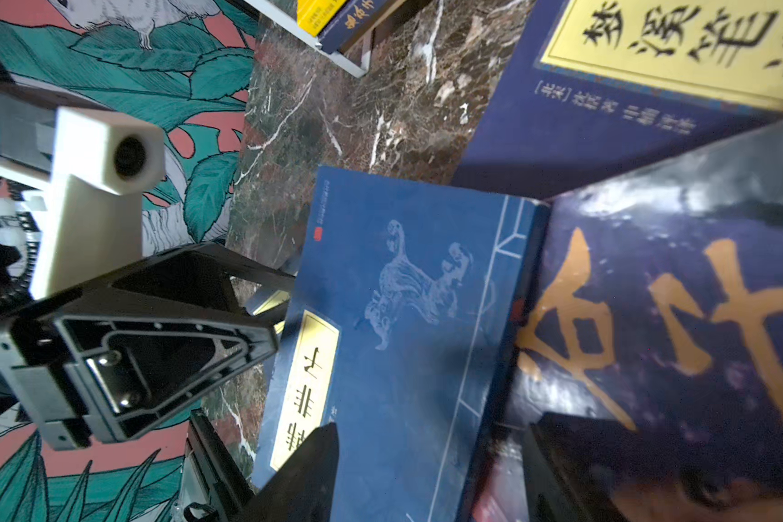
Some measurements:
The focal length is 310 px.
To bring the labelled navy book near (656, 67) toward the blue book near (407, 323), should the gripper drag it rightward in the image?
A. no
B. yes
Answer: A
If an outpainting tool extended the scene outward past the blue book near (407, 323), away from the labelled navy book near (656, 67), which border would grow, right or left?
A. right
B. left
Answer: B
